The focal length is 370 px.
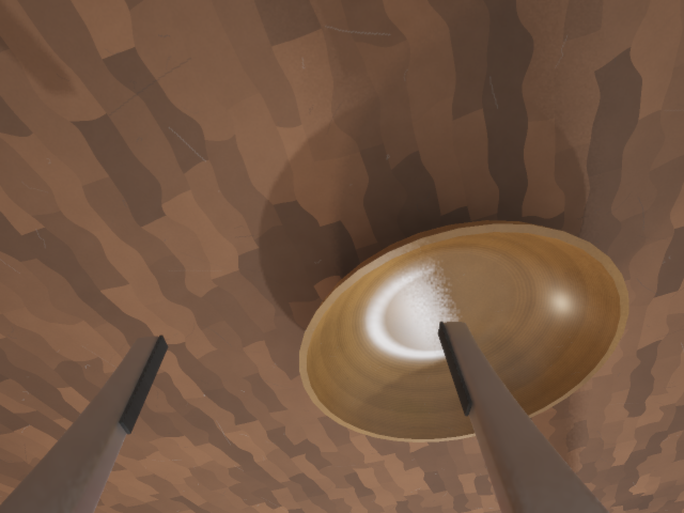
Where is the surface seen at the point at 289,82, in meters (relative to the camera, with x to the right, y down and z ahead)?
(-0.016, -0.054, 0.113)

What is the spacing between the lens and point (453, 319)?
174 millimetres

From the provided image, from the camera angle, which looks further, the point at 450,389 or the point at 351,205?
the point at 450,389

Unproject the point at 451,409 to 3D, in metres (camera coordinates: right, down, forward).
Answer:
(0.058, 0.081, 0.192)

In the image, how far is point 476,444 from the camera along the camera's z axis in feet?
0.84

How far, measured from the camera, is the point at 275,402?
21.2 cm

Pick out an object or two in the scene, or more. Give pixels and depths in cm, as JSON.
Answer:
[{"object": "bowl", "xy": [483, 283], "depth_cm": 16.2}]

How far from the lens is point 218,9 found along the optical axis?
101 millimetres

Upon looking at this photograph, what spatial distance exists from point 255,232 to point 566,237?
10.9 centimetres

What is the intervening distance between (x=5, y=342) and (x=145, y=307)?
0.07m

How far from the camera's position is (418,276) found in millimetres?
157

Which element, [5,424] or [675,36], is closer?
[675,36]

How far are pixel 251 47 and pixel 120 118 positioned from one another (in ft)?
0.16

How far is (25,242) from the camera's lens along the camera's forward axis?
0.14m

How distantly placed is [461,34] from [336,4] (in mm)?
38

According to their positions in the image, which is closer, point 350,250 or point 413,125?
point 413,125

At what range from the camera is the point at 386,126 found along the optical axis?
123 mm

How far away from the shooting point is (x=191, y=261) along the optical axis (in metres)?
0.15
